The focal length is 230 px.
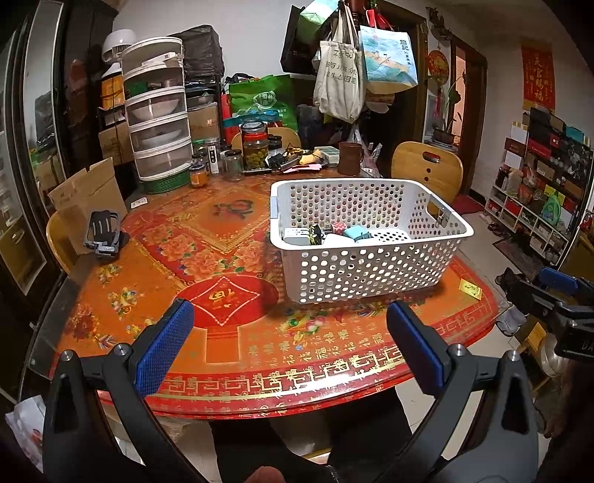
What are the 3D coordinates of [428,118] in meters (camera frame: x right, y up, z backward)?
(1.440, 1.200, -1.845)

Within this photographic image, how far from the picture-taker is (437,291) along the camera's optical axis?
346 millimetres

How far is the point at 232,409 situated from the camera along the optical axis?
8.20 inches

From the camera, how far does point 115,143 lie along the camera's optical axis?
93.7 cm

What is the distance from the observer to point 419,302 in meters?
0.332

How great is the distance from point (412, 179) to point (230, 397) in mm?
1228

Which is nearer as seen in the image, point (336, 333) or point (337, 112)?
point (336, 333)

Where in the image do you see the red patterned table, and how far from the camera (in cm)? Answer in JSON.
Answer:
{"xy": [230, 342], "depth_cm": 29.2}

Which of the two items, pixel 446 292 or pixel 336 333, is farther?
pixel 446 292

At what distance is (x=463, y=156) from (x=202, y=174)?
11.153ft

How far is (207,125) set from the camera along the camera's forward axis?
1.077 meters

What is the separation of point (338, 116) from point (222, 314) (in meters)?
1.012

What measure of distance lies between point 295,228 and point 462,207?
9.273 ft

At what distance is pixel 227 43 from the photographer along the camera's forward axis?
3.618 ft

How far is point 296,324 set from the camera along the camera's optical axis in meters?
0.317

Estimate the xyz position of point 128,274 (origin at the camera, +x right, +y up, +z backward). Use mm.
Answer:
(-352, -89, -399)

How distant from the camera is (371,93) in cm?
92.4

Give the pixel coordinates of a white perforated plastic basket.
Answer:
(371, 238)
